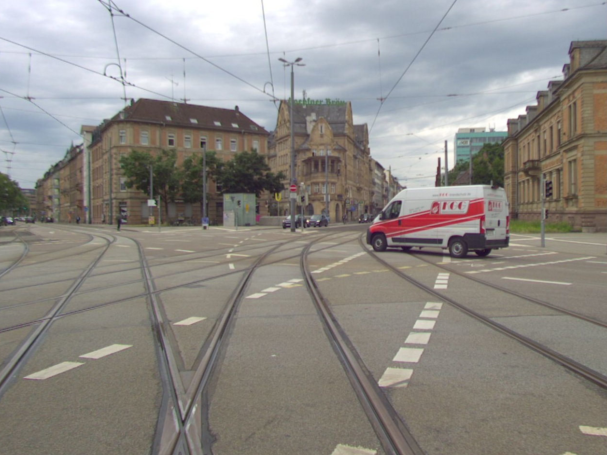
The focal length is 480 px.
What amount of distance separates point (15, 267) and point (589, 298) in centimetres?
1446

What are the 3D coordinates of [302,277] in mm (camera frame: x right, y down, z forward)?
(-3, 1098, 10983)

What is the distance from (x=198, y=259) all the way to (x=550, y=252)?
12931mm

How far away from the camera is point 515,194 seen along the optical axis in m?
15.4

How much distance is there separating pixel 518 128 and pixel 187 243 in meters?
49.0

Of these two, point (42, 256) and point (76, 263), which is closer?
point (76, 263)

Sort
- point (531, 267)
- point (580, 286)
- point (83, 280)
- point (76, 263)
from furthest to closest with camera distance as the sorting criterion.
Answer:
point (76, 263) > point (531, 267) > point (83, 280) > point (580, 286)

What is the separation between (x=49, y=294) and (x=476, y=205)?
12.3 meters

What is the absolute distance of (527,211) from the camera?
16.1m

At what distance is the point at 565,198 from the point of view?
3504cm

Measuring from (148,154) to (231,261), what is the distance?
56178mm

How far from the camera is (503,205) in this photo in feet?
48.9

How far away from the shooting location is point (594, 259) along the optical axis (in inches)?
583

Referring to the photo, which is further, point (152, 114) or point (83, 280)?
point (152, 114)

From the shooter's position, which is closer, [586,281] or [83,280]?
[586,281]

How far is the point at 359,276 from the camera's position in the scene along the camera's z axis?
10664 millimetres

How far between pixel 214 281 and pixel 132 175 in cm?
6898

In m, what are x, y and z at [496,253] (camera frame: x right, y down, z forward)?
(7.07, 0.91, 17.12)

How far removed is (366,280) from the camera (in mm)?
10218

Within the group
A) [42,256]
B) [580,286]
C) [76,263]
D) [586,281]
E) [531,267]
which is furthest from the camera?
[42,256]

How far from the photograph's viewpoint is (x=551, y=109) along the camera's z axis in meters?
42.3

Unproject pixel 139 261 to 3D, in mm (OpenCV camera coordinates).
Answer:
(-4978, 998, 15316)

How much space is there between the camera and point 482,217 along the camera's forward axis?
15418 mm
